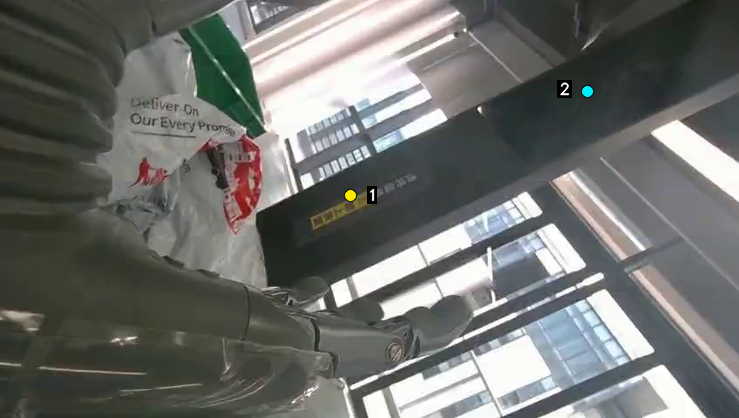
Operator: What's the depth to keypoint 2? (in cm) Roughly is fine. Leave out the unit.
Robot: 50
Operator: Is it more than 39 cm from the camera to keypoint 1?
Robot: Yes.
